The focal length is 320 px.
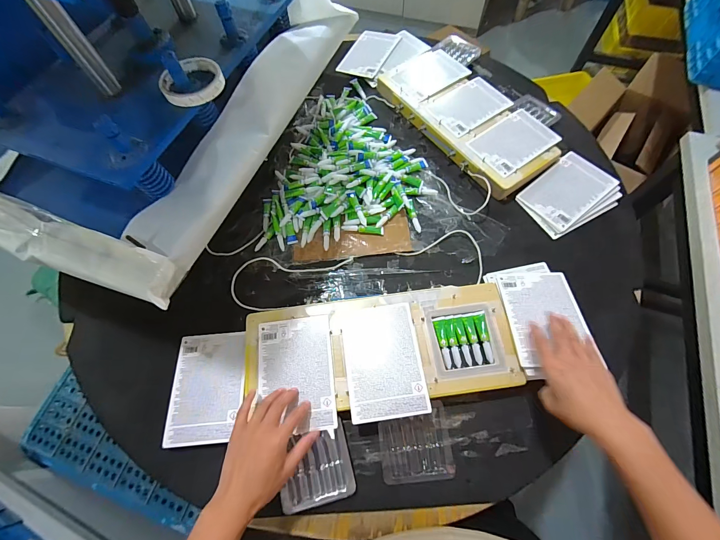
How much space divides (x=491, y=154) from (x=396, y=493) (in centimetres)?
63.5

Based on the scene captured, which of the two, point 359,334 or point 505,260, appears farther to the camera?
point 505,260

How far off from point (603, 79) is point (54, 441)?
6.973 feet

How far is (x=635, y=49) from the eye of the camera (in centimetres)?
181.3

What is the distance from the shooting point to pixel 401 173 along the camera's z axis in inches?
26.23

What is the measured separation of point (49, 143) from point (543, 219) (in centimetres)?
81.9

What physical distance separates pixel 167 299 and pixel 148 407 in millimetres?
209

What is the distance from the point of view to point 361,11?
2268 mm

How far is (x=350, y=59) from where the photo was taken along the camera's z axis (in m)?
0.83

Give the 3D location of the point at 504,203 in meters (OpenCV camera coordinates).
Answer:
(0.299, -0.138, 0.654)

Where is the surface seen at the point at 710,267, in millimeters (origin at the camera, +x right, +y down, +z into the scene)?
(633, -5, 569)

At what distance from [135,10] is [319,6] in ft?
1.05

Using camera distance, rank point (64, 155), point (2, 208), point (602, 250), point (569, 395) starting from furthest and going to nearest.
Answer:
point (602, 250) → point (2, 208) → point (64, 155) → point (569, 395)

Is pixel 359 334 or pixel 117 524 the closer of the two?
pixel 359 334

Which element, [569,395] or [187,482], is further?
[187,482]

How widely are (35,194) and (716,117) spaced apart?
4.501 feet

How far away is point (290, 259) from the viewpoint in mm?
612

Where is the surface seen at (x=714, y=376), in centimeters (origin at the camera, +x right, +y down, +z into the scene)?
(56.0, 16.8, 50.0)

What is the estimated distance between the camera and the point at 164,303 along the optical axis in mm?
436

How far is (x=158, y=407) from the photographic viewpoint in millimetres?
518

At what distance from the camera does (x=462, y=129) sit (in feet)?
2.25

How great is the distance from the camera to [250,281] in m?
0.59

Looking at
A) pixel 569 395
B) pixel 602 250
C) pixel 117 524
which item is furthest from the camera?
pixel 117 524
